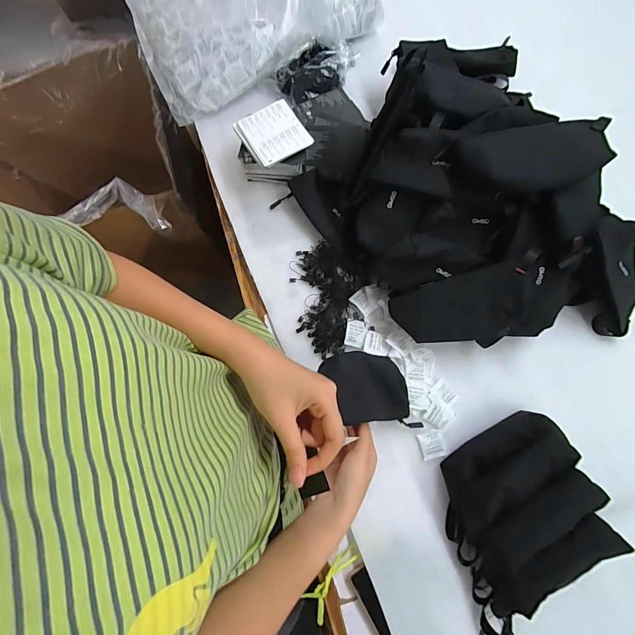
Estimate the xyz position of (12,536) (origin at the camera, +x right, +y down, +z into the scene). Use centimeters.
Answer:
(-13.3, 9.5, 15.2)

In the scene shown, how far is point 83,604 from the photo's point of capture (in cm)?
15.9

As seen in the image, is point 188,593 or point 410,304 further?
point 410,304

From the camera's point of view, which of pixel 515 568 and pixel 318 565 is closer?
pixel 318 565

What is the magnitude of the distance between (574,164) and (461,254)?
177mm

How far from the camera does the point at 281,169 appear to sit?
602mm

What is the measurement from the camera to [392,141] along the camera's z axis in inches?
19.84

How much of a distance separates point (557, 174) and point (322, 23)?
515 mm

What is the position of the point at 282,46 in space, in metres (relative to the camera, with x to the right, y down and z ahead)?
(-0.064, -0.503, 0.645)

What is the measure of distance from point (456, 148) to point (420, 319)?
25.0 centimetres

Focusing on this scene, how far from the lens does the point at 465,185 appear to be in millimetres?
504

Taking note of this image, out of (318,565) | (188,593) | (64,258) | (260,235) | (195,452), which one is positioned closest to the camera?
(188,593)

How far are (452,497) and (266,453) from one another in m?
0.309

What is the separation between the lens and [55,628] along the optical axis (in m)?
0.150

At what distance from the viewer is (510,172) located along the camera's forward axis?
472 millimetres

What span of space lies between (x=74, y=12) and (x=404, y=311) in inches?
94.08

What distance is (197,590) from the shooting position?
20.0 centimetres

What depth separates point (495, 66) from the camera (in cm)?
66.3

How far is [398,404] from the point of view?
1.646 feet

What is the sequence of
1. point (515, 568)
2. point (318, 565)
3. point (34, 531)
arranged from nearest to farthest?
point (34, 531)
point (318, 565)
point (515, 568)

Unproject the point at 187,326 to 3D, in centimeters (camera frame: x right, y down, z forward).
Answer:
(-12.2, 0.8, 32.5)

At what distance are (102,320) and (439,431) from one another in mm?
479
